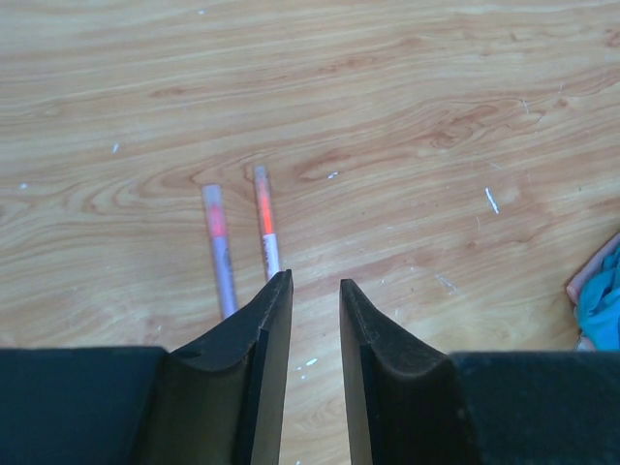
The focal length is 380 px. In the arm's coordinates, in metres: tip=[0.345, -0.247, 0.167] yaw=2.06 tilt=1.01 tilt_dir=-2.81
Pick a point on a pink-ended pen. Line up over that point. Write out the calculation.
Pink-ended pen: pixel (263, 198)
Going straight down, the gripper lands at: (268, 280)
Error right in the picture ≈ -0.006 m
Error up in the picture ≈ 0.062 m
Picture right, in the arm's axes = (cos(yaw), sin(yaw)) = (cos(2.06), sin(2.06)) = (-0.470, 0.883)
Picture up, in the arm's axes = (-sin(yaw), cos(yaw)) = (-0.883, -0.470)
Move = error right × picture right + error up × picture up = -0.006 × (-0.470, 0.883) + 0.062 × (-0.883, -0.470) = (-0.052, -0.034) m
Goal = tip + move = (0.345, -0.247) + (-0.052, -0.034) = (0.293, -0.281) m
Length of the move = √((-0.052)² + (-0.034)²) = 0.062 m
Lined up before the move (within 0.02 m)? 0.062 ≥ 0.02, so no
